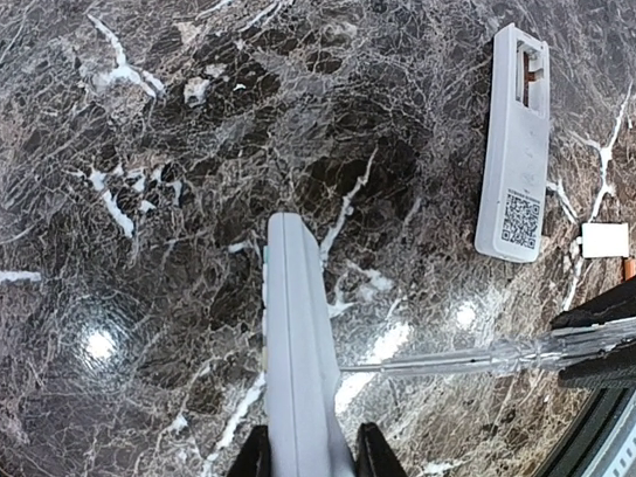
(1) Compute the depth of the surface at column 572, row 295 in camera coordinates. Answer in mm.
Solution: 235
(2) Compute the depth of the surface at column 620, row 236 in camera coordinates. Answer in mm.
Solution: 247
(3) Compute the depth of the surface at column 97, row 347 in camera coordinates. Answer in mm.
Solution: 172
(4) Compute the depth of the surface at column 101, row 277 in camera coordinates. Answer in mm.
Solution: 174
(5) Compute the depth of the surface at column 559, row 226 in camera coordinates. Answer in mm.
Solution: 234
